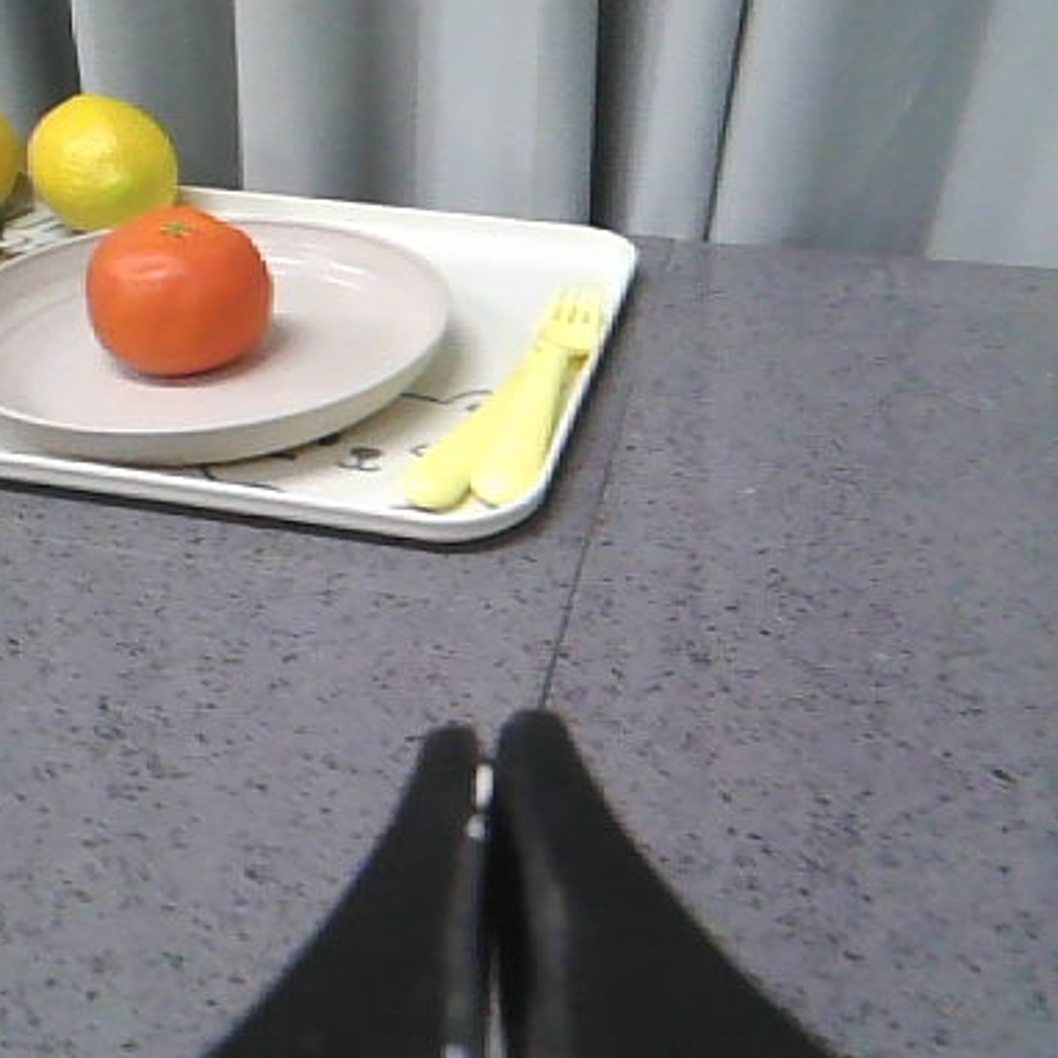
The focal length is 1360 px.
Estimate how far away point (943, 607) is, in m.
0.423
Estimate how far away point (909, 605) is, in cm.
42.4
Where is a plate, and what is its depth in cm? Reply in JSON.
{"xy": [361, 308], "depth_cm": 60.4}
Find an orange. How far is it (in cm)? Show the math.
Pixel: (175, 281)
Opposite edges: (93, 319), (264, 263)
Size in pixels = sqrt((264 - 93)^2 + (319 - 263)^2) = 180 px
Actual size ≈ 6.8 cm
Distance from the camera = focal length * actual size / size in pixels = 1360 * 6.8 / 180 = 51.4 cm
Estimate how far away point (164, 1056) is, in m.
0.284
